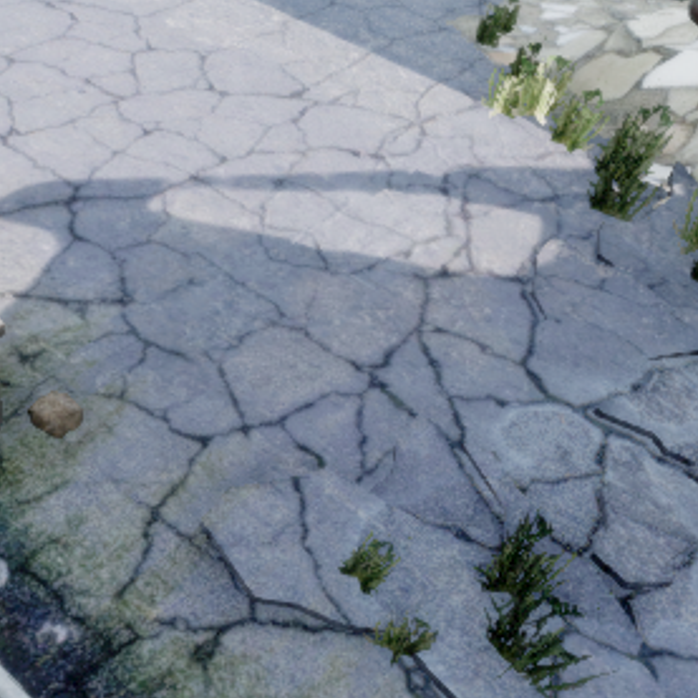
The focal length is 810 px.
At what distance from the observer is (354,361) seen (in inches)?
169

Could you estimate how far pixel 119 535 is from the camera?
10.4 ft

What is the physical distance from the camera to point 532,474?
3.99m

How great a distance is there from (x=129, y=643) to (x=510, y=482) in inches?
73.4

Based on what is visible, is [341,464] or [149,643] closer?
[149,643]

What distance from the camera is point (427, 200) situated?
560cm

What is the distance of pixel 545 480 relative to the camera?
3.98 meters

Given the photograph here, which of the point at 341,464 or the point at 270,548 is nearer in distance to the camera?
the point at 270,548

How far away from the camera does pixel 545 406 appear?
4.36 m

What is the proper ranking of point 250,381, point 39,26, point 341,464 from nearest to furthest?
point 341,464, point 250,381, point 39,26

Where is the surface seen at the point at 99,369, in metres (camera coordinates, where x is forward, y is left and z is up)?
(3.82, 1.23, -0.10)

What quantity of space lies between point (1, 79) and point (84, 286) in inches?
95.4

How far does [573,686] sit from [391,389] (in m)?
1.67

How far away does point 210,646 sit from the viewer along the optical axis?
2.91 m

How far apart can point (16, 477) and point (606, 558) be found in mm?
2520

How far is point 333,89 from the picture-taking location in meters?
6.53

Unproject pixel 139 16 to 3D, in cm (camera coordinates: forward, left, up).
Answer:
(688, 180, 275)

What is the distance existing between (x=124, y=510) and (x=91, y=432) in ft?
1.52

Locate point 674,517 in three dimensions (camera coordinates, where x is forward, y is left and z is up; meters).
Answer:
(3.95, -1.39, -0.78)

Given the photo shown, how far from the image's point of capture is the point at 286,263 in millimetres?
4785

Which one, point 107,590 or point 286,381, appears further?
point 286,381

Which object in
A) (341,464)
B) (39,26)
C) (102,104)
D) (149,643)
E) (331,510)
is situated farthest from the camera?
(39,26)

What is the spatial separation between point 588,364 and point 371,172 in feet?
6.49
